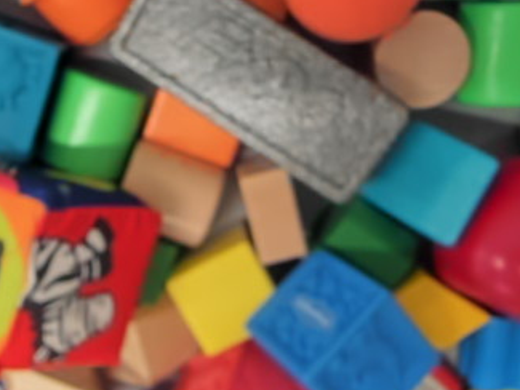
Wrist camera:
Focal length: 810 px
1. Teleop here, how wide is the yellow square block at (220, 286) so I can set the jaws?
4.5 centimetres.
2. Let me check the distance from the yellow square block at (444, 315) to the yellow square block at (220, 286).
11.2 centimetres.
